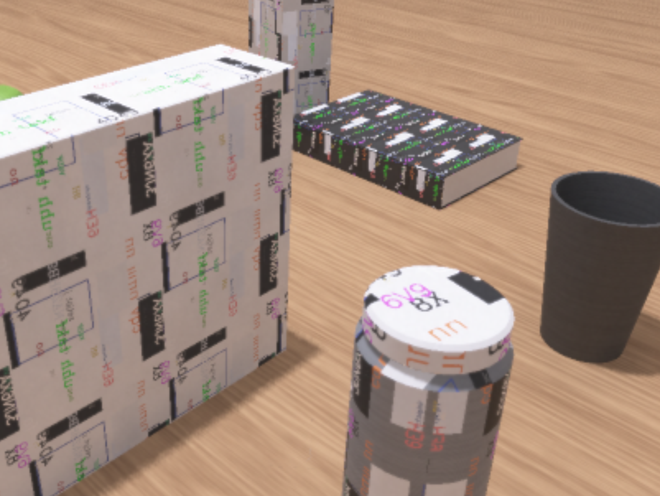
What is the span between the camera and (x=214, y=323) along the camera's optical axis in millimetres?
462

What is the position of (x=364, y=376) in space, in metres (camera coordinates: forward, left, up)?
(0.340, -0.014, -0.055)

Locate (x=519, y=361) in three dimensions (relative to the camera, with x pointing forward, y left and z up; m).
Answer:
(0.538, -0.125, -0.075)

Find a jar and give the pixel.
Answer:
(423, 419)

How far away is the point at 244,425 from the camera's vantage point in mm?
468

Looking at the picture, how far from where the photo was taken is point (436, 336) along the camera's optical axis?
319 mm

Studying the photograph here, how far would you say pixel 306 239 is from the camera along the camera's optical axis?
664 mm

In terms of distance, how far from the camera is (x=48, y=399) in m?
0.382

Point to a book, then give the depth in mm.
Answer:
(405, 147), 762 mm

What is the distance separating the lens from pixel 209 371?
475 millimetres

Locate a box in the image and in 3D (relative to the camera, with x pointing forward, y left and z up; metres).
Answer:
(293, 30), at (0.814, 0.038, 0.227)

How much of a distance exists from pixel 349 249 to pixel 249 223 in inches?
8.31

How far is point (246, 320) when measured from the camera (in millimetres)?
485

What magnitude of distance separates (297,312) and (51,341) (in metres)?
0.230

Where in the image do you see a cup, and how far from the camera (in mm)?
(603, 259), 494 mm

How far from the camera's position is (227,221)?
437 mm
